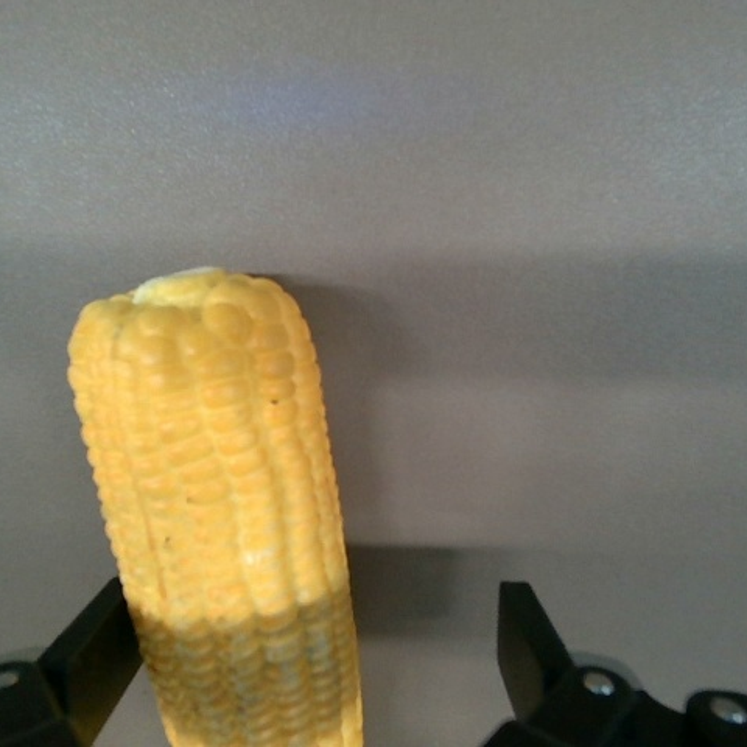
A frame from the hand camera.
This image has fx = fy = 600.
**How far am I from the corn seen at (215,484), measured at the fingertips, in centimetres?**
Approx. 6.8 centimetres

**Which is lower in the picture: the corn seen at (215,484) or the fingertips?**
The fingertips

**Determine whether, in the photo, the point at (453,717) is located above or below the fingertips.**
Below

